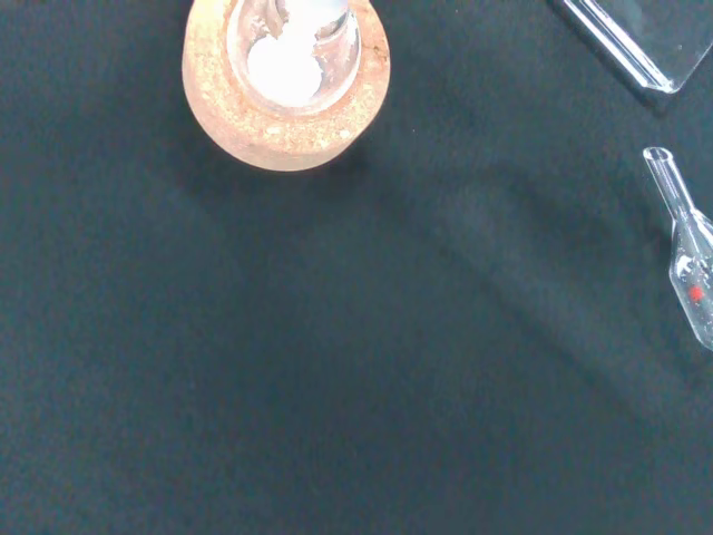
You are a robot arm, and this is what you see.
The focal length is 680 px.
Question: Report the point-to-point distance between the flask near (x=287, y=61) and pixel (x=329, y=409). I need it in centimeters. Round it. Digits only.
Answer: 14

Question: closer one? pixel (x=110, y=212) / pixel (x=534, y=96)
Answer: pixel (x=110, y=212)

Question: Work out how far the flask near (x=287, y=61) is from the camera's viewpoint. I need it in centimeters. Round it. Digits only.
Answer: 26

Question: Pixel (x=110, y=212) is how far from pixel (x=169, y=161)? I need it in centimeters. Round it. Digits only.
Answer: 3

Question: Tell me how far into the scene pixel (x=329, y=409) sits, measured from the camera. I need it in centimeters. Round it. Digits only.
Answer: 28

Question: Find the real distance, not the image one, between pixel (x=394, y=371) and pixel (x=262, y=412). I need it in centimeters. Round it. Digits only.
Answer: 6

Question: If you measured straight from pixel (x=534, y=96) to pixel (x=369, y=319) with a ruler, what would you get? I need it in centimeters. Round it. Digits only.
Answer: 14

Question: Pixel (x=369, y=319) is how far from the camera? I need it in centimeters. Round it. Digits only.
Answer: 29

